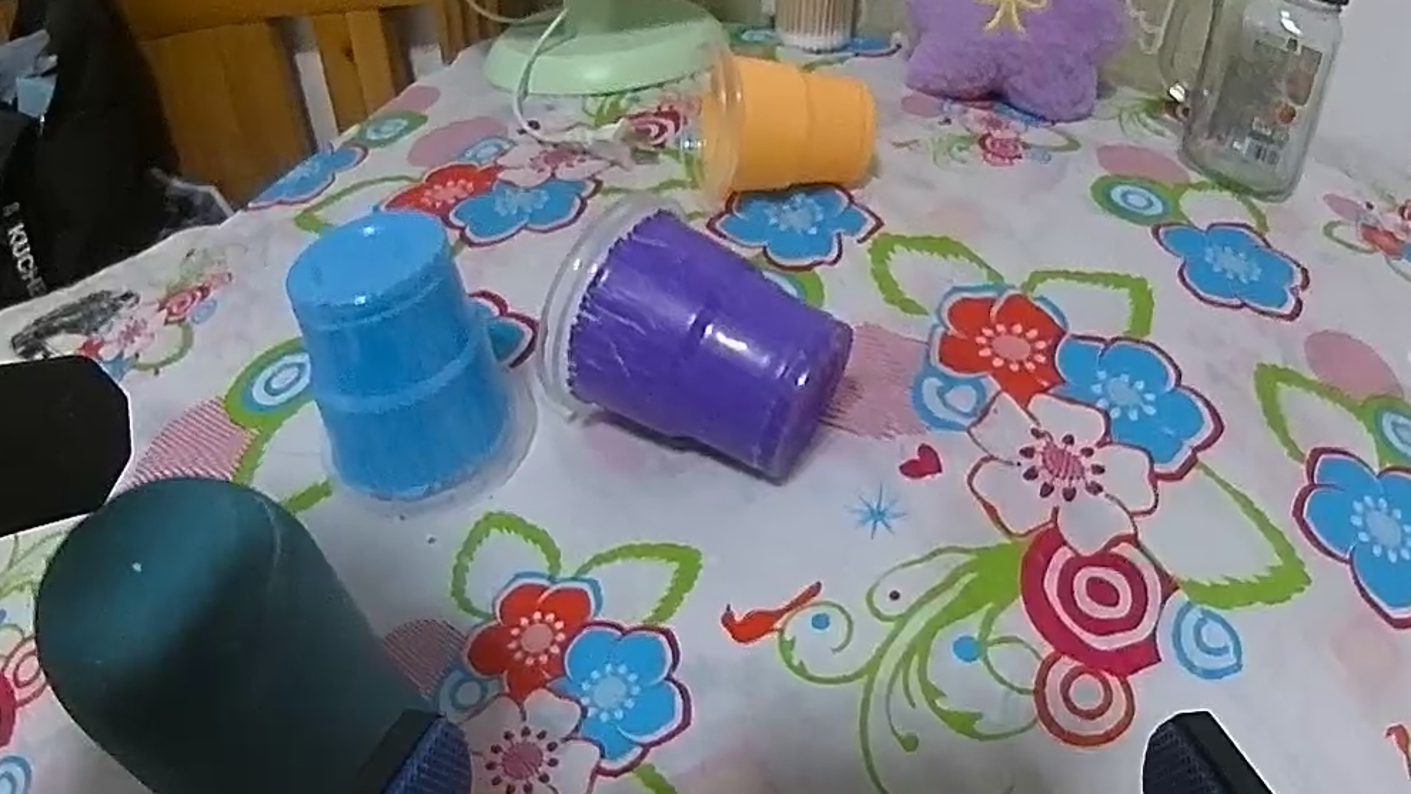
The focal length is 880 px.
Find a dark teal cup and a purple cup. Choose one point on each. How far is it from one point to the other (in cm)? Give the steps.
Dark teal cup: pixel (206, 644), depth ≈ 11.4 cm
Purple cup: pixel (665, 334), depth ≈ 25.3 cm
Difference across the image ≈ 8.7 cm
Depth difference = 25.3 − 11.4 = 13.9 cm
Total distance = √(difference across the image² + depth difference²) = √(8.7² + 13.9²) = 16.4 cm
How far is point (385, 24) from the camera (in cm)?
66.0
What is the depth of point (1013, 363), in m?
0.332
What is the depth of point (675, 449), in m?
0.296
